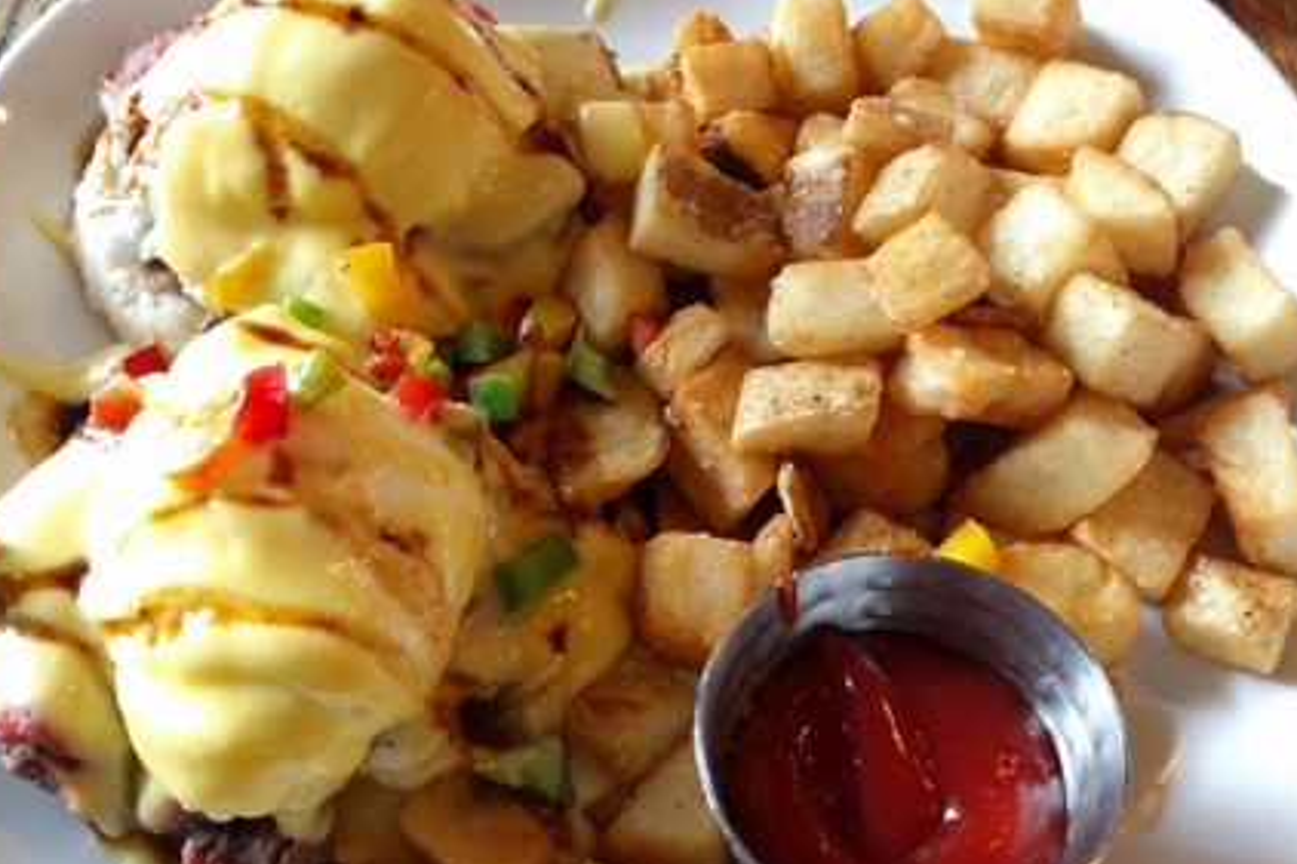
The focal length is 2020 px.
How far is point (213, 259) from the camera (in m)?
0.342
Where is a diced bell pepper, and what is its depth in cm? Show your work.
Position in the image: (533, 770)
Edges: (477, 760), (573, 779)
Size in the image = sqrt((573 - 477)^2 + (779 - 760)^2) = 98 px
Actual size ≈ 1.5 cm
Distance = focal length * actual size / size in the image = 2020 * 1.5 / 98 = 30.9 cm
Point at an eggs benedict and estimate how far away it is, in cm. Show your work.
Position in the image: (321, 155)
Edges: (75, 216), (542, 99)
Size in the image = sqrt((542 - 75)^2 + (216 - 99)^2) = 481 px
Actual size ≈ 8.1 cm
Distance = focal length * actual size / size in the image = 2020 * 8.1 / 481 = 34.0 cm
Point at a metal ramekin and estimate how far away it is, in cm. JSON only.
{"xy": [966, 631], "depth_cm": 31.0}
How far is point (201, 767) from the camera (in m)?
0.285
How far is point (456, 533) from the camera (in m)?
0.307
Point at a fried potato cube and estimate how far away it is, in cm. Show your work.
Position in the image: (1058, 468)
Edges: (960, 515), (1144, 422)
Size in the image = sqrt((1144 - 960)^2 + (515 - 422)^2) = 206 px
Actual size ≈ 3.4 cm
Distance = focal length * actual size / size in the image = 2020 * 3.4 / 206 = 33.3 cm
